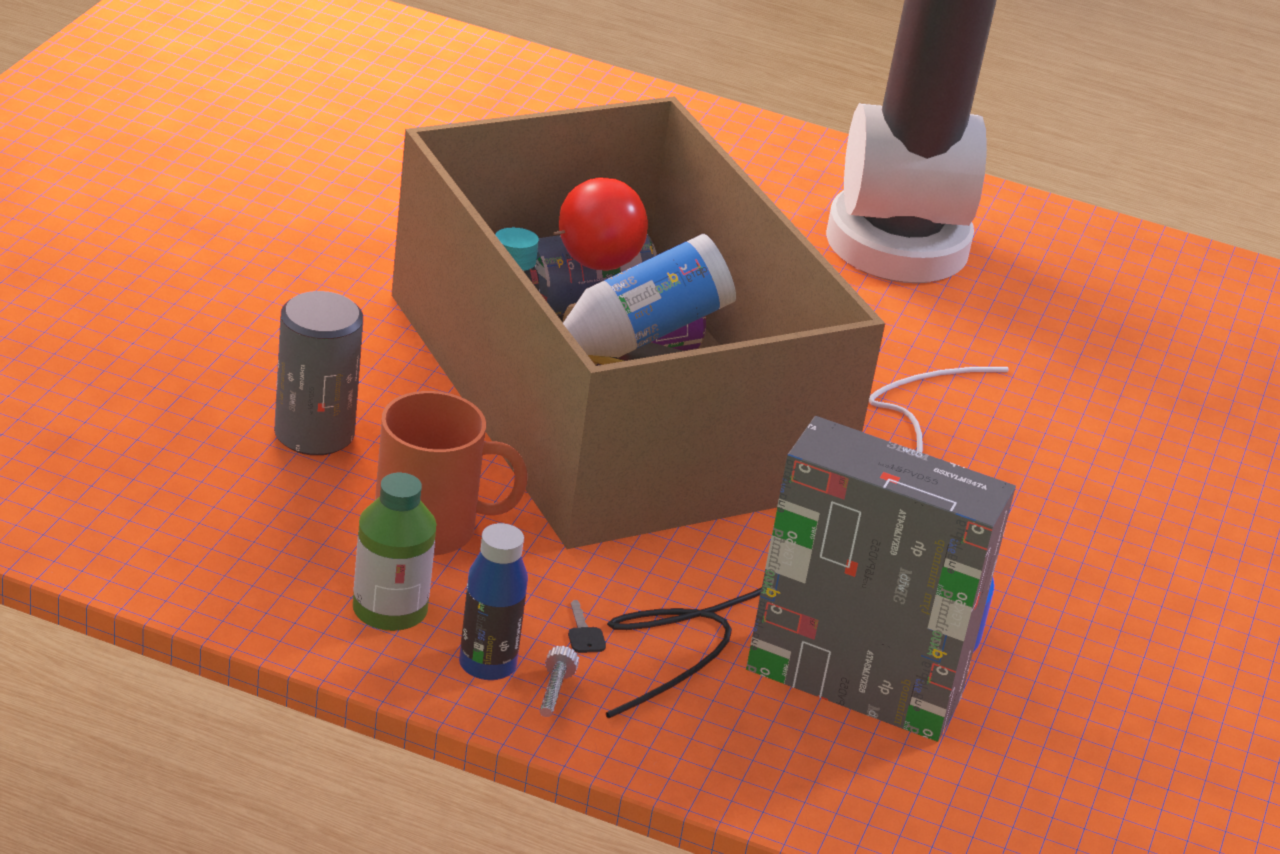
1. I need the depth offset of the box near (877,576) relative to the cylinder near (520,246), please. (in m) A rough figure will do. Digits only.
-0.4
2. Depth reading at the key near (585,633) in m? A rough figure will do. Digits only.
2.0
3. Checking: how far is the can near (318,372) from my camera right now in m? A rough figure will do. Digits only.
2.1
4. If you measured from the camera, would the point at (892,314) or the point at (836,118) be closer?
point at (892,314)
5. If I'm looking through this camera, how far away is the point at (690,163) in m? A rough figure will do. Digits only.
2.3
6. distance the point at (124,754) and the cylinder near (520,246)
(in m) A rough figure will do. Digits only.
1.2
